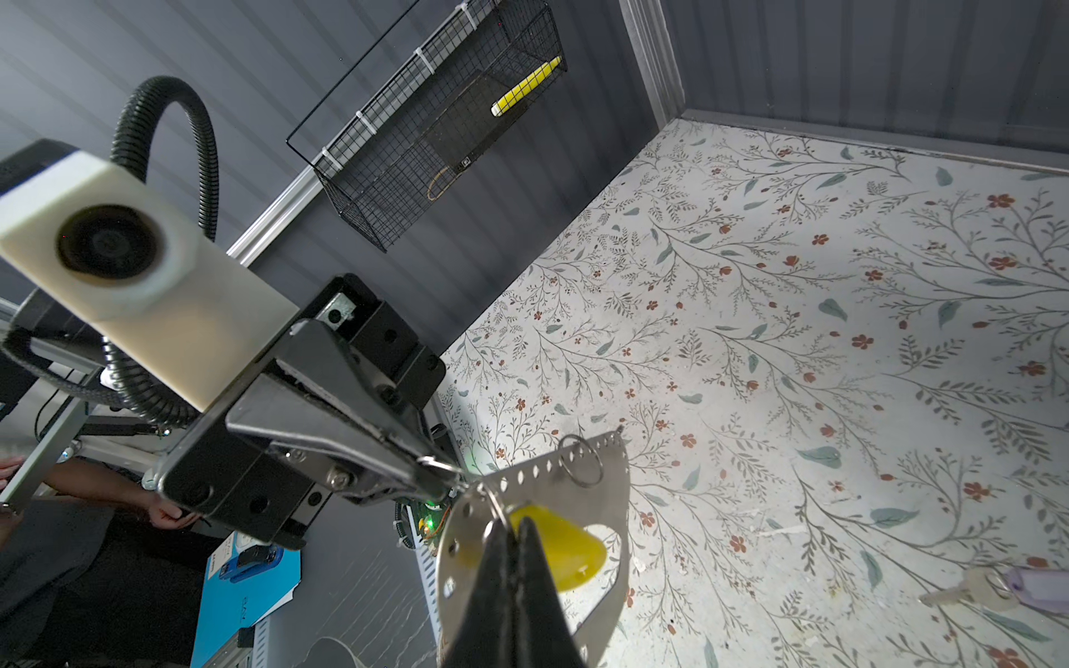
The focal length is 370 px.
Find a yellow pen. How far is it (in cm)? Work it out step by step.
Location: (536, 77)
Edge pixels: (492, 113), (561, 57)
Size in the image = √((561 − 492)² + (113 − 57)²) = 89 px
Real size ≈ 12.1 cm
Distance = focal length × real size ÷ size in the image = 370 × 12.1 ÷ 89 = 50.3 cm
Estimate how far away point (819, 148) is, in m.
0.537
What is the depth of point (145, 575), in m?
1.026
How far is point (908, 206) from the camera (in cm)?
43.3
